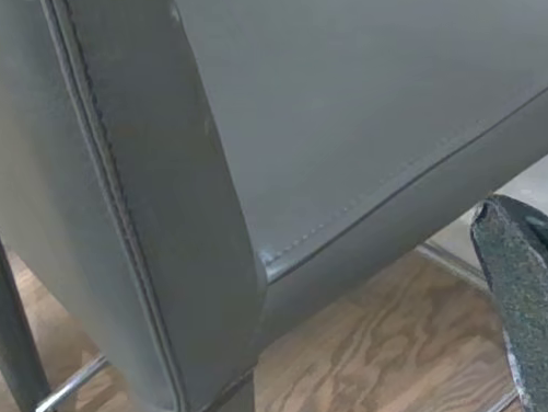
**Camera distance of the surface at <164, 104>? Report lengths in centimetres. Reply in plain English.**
The camera is separated from the surface at <164, 104> by 16.8 cm.

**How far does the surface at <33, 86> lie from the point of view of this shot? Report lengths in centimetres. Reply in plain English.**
The z-distance from the camera to the surface at <33, 86> is 15.1 cm.

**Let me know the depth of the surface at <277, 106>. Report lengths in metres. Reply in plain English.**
The depth of the surface at <277, 106> is 0.299 m.

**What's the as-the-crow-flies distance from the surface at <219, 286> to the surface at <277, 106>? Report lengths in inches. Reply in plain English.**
The vector from the surface at <219, 286> to the surface at <277, 106> has a length of 4.2 in.

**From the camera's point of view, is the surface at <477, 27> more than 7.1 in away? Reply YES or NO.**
YES

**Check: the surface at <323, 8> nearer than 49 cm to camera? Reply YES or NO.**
YES

